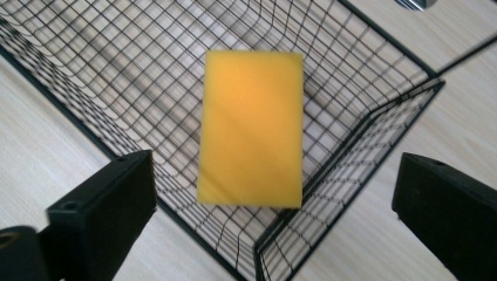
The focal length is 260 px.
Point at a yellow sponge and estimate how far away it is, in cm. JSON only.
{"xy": [251, 137], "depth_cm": 16.9}
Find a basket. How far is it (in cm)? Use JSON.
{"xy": [109, 55], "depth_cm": 21.3}
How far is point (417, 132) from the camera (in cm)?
21.0
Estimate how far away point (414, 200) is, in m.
0.080
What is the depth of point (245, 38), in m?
0.219
